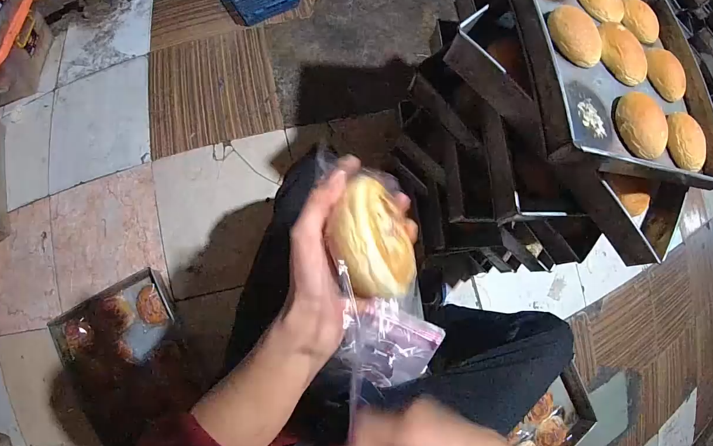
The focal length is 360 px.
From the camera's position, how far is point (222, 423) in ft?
0.874

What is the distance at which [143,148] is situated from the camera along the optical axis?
34.33 inches

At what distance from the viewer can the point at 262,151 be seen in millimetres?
931

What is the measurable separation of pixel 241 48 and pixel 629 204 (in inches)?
42.18

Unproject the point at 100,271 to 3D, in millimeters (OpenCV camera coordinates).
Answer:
(-691, 135, 782)

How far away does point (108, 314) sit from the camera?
761 millimetres

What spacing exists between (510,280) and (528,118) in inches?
27.08

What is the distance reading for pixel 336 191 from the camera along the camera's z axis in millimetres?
256

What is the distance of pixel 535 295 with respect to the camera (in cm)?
97.7

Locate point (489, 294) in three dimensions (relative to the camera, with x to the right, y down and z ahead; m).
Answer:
(0.377, 0.205, 0.956)

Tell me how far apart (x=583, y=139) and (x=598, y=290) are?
91.3 cm

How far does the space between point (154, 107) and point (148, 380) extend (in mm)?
764

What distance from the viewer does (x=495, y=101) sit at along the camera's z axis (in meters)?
0.417

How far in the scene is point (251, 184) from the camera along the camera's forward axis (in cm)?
90.7

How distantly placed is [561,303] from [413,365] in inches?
28.57

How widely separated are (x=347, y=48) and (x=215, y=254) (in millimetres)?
724

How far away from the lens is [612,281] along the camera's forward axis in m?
1.017

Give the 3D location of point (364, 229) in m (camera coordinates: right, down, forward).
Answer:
(0.005, 0.005, 0.237)
